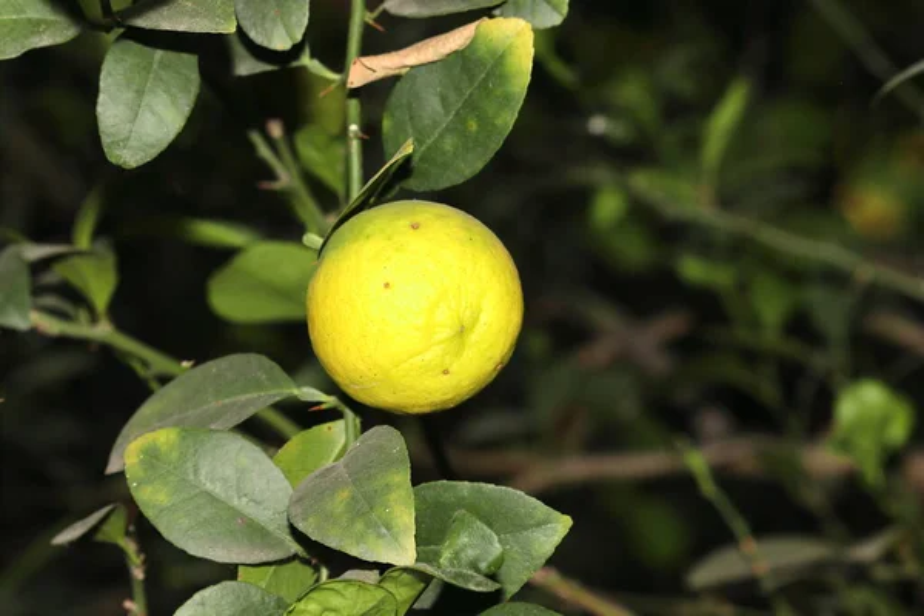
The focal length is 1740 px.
true width of the yellow lemon (inches): 2
the yellow-green leaf seen at (211, 495) length estimate (inches): 2
